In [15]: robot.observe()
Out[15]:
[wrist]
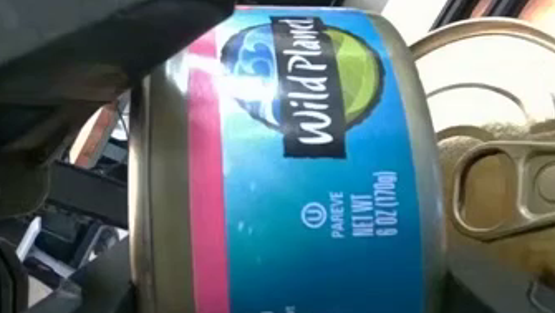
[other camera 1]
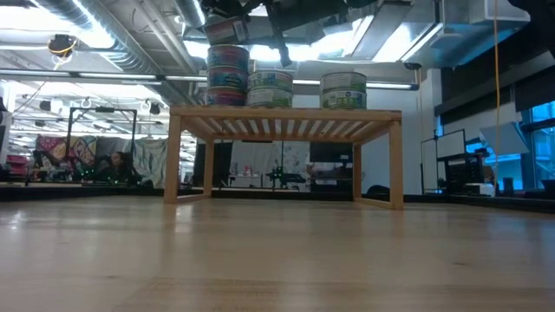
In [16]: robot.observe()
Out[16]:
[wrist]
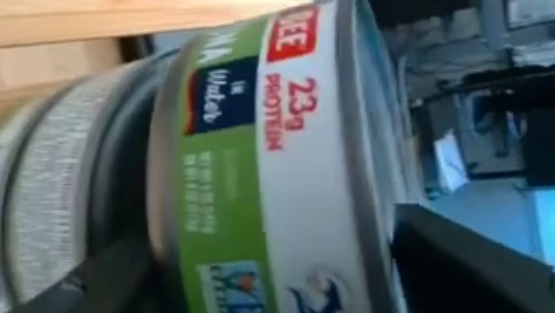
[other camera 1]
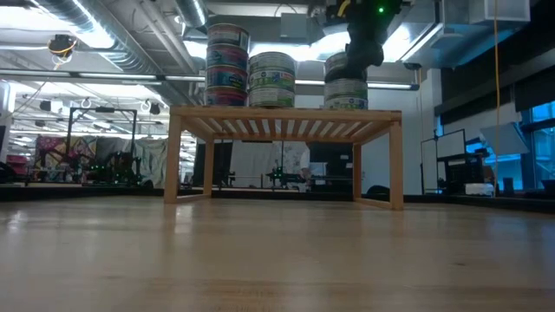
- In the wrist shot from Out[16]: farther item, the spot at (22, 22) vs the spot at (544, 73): the spot at (544, 73)
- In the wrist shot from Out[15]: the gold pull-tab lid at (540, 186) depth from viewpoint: 10.3 cm
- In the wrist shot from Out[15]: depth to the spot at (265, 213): 7.5 cm
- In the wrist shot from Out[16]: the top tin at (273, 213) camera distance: 8.7 cm
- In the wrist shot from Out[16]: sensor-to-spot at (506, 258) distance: 8.5 cm
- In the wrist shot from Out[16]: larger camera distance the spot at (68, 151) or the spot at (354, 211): the spot at (68, 151)
